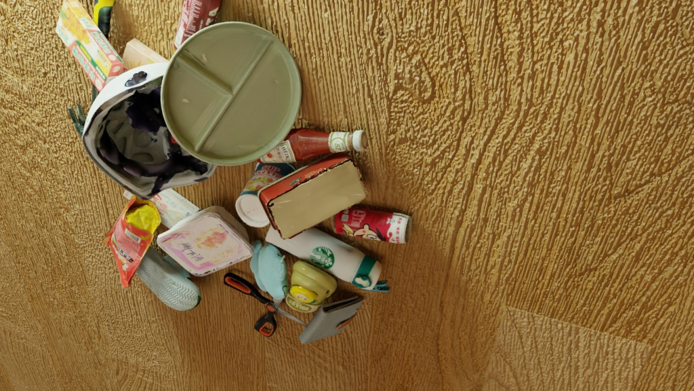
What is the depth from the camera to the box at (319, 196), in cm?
104.7
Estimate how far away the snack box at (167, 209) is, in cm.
130.9
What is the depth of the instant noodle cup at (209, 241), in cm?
127.1
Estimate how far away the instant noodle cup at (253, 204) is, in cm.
112.7
